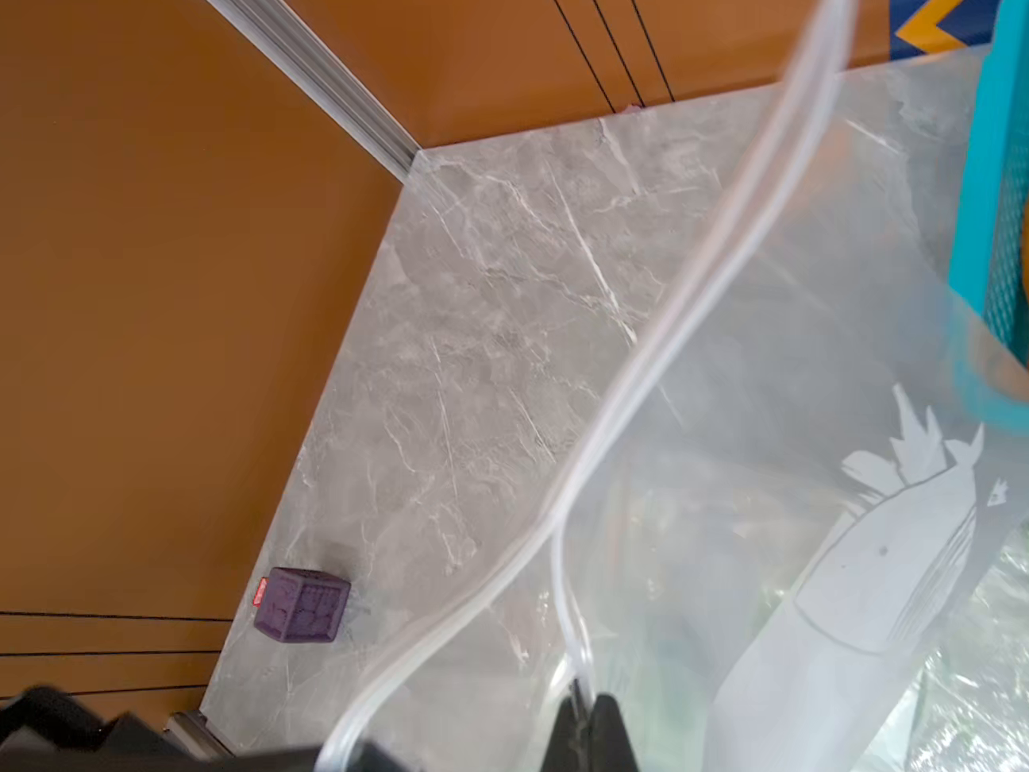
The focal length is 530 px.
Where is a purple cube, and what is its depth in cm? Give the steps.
Location: (301, 607)
Opposite edges: (261, 596), (342, 616)
Size in the image = √((342 - 261)² + (616 - 596)²) = 83 px
Real size ≈ 7.7 cm
Distance = focal length · real size / size in the image = 530 · 7.7 / 83 = 49.2 cm
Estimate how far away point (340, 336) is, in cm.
72.5
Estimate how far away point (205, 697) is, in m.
0.599
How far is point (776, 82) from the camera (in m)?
0.508
